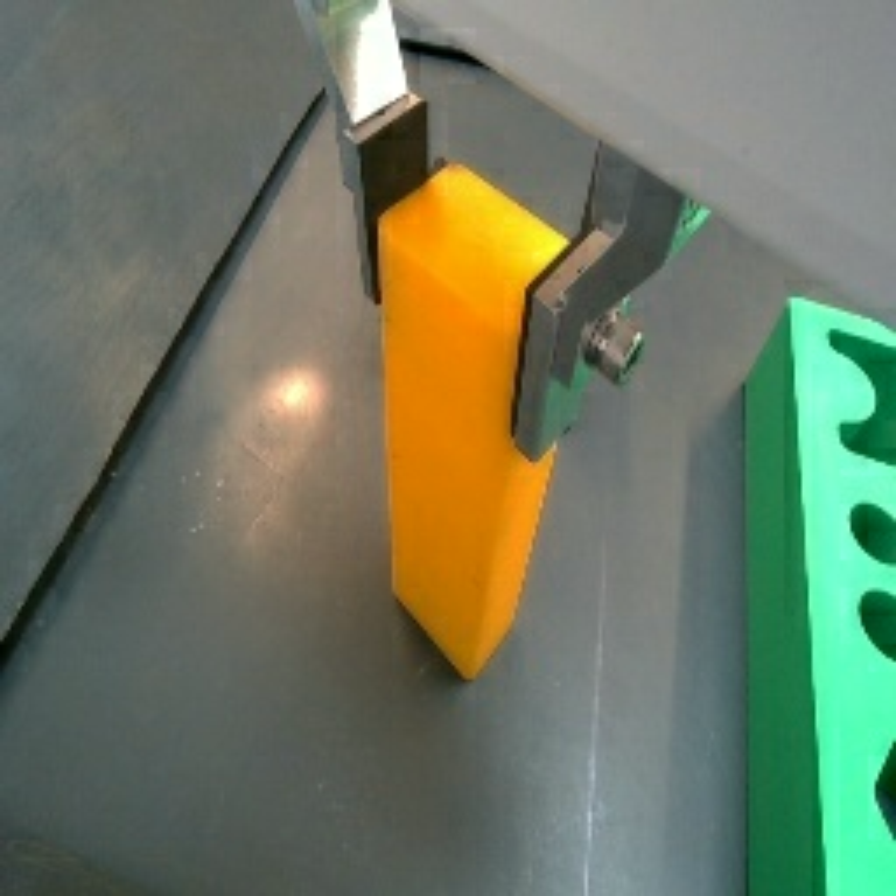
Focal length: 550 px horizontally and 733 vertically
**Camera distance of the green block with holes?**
25.2 centimetres

